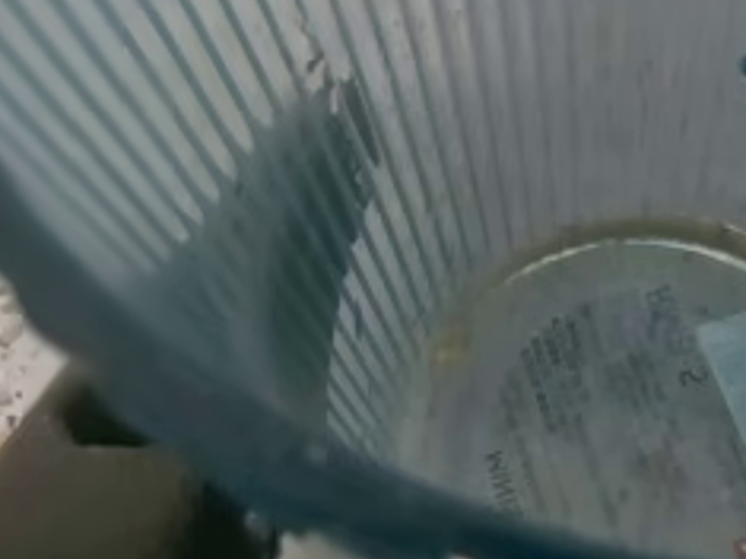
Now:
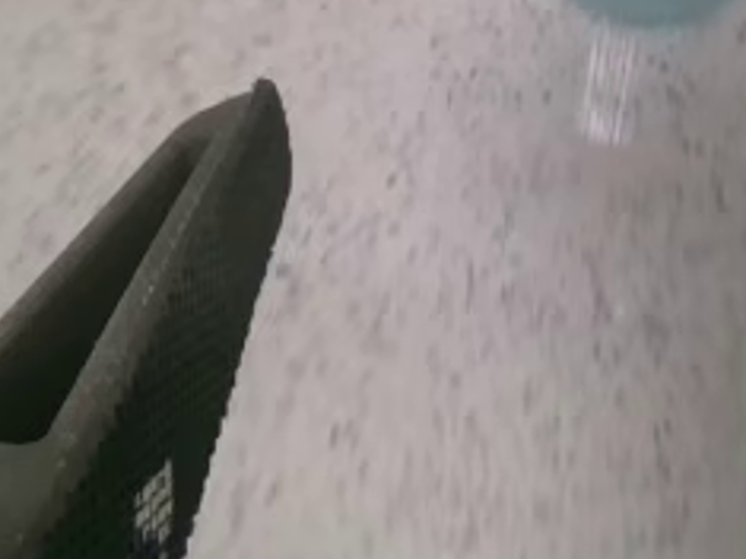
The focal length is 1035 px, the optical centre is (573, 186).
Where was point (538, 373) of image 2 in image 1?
out of view
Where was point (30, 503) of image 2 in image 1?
on the gripper
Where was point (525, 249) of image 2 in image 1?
out of view
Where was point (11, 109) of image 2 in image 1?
out of view
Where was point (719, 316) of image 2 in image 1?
out of view
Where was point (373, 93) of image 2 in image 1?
out of view
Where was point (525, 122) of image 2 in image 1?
out of view
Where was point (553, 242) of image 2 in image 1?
out of view
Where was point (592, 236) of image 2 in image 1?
out of view
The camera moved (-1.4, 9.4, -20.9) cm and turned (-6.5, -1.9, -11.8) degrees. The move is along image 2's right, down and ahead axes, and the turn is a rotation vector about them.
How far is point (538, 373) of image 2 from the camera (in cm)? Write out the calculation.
In image 1: out of view, so can't triangulate
Depth by eye ≈ 32.1 cm
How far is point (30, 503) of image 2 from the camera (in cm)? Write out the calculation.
In image 1: it moves with the camera, so can't triangulate
Depth by eye ≈ 7.1 cm
